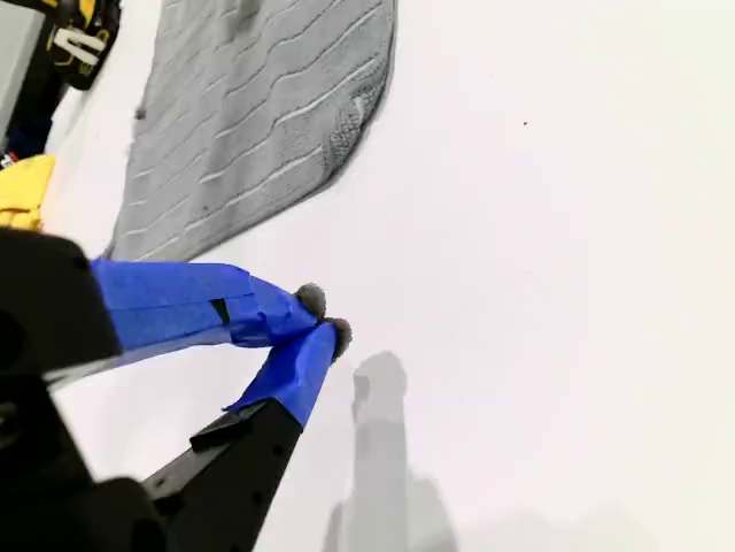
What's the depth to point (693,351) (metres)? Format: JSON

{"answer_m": 0.107}

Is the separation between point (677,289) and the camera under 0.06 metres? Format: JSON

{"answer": false}

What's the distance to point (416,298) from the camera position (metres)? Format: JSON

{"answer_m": 0.161}

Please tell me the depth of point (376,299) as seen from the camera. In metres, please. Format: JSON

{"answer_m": 0.173}

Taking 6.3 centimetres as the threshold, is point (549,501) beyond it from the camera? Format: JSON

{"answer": true}

